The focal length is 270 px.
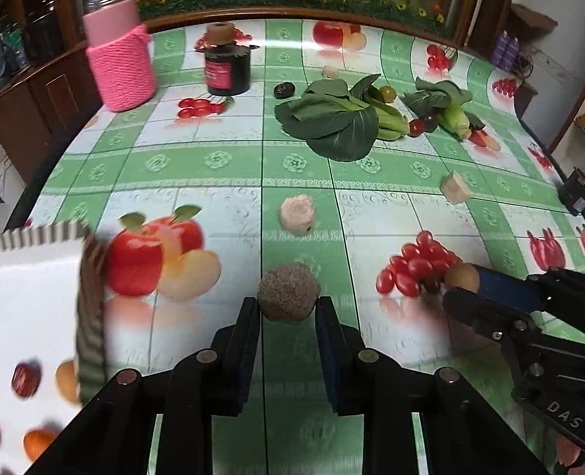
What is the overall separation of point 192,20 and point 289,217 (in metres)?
1.037

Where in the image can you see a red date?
(26,379)

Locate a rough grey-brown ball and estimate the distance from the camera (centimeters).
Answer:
[286,297], 11.4 centimeters

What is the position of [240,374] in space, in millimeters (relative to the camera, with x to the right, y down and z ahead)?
(-15, 42, 74)

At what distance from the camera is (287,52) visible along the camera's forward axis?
0.359 m

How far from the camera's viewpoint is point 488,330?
0.328 feet

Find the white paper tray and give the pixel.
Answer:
(14, 298)

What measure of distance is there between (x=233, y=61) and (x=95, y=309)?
28.1 cm

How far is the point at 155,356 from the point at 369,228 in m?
0.171

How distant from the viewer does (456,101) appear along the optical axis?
0.285 metres

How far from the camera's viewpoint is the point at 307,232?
0.624 ft

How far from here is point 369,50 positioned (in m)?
0.364

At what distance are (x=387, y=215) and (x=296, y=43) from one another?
1.116 feet

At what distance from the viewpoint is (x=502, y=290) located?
0.121 m

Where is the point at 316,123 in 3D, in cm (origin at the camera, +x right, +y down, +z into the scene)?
(2.3, -11.0, 24.3)

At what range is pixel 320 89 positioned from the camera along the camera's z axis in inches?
10.02

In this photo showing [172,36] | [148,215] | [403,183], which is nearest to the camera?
[148,215]

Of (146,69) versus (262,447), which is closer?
(262,447)

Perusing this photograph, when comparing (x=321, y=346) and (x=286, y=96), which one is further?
(x=286, y=96)

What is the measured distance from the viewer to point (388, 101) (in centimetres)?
31.6
